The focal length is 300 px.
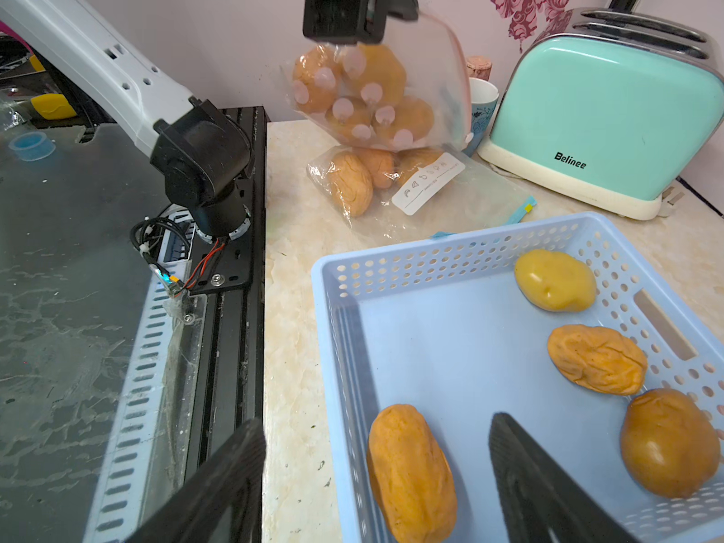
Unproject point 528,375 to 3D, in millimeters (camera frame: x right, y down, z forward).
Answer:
(176, 102, 315)

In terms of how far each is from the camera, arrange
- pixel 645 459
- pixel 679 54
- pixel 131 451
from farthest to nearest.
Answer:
pixel 679 54 → pixel 131 451 → pixel 645 459

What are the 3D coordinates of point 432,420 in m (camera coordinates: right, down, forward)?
(0.069, 0.134, 0.296)

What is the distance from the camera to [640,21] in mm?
388

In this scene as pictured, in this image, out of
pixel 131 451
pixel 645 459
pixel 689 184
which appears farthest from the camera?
pixel 689 184

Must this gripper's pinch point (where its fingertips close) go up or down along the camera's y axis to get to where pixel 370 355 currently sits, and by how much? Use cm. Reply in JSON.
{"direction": "down", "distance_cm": 3.7}

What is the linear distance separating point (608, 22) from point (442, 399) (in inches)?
19.98

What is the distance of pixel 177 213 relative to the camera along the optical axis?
452mm

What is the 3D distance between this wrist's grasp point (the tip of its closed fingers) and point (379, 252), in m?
0.222

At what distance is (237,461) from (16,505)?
0.334 metres

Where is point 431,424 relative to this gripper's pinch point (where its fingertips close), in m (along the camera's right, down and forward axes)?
(0.061, 0.089, 0.198)

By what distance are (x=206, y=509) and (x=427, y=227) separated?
0.404 metres

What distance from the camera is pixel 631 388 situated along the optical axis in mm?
273

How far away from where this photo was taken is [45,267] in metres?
0.397

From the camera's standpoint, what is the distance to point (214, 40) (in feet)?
1.764

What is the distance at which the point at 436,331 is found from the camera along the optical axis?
346 millimetres

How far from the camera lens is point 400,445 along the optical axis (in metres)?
0.233

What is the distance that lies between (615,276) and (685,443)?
0.154 m

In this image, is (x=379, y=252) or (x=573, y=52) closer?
(x=379, y=252)

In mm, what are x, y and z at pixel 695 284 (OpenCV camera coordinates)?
(440, 17, 378)

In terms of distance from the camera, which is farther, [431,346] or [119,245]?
[119,245]

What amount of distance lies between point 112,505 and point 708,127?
699 mm

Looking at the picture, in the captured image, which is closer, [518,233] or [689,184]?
[518,233]

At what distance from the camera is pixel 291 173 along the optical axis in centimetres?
50.7

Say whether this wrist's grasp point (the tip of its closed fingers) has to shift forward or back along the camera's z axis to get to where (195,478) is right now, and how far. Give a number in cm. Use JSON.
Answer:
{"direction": "back", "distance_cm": 2.3}

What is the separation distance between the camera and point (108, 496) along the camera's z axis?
268mm

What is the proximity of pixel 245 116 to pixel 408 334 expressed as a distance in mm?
522
